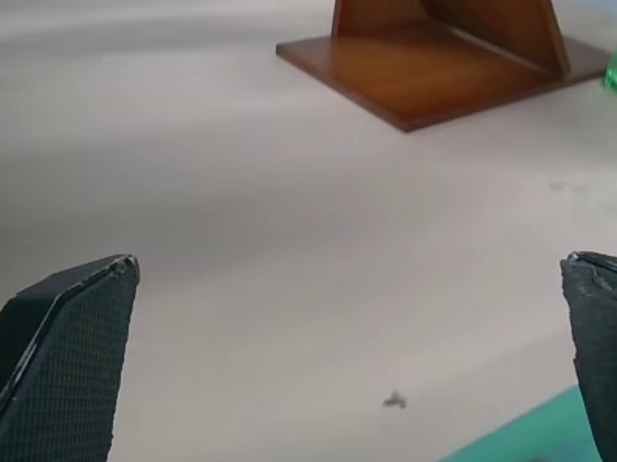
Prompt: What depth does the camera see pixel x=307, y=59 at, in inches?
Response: ~20.4 in.

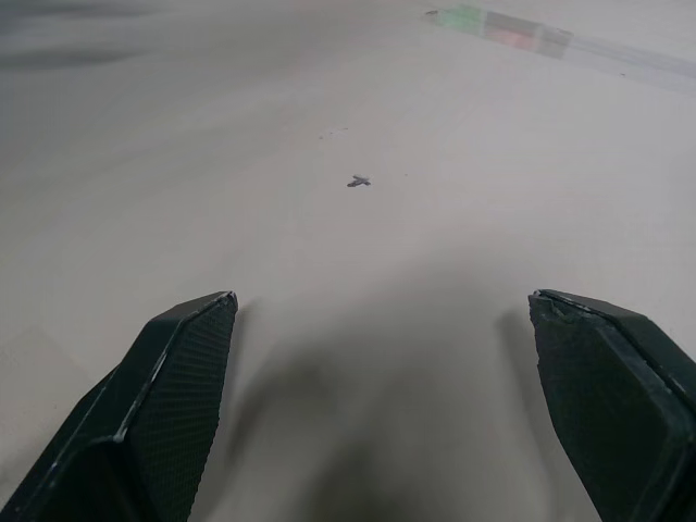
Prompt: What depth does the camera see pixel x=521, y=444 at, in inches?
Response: ~3.9 in.

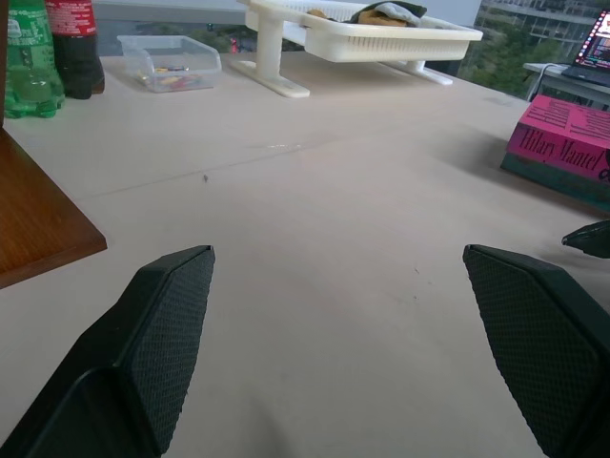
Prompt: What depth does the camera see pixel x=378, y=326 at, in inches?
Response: ~8.0 in.

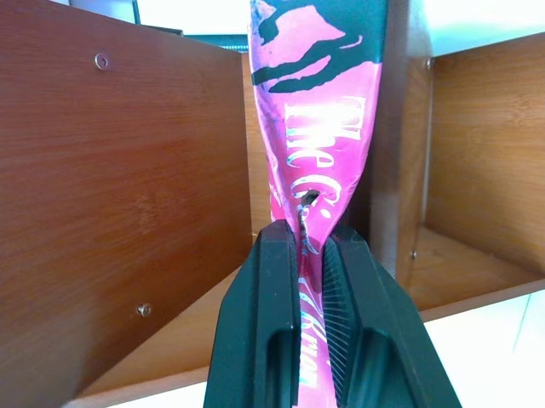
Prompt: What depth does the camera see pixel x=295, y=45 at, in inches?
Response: ~3.4 in.

